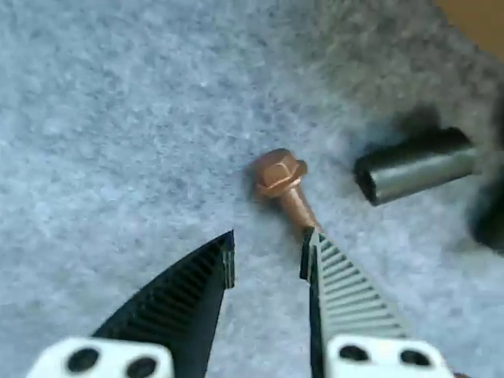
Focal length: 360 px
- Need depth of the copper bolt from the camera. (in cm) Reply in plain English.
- 12.4 centimeters from the camera.
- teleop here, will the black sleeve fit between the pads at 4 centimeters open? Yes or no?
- Yes
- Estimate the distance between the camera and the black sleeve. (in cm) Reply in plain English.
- It's about 12.2 centimeters away.
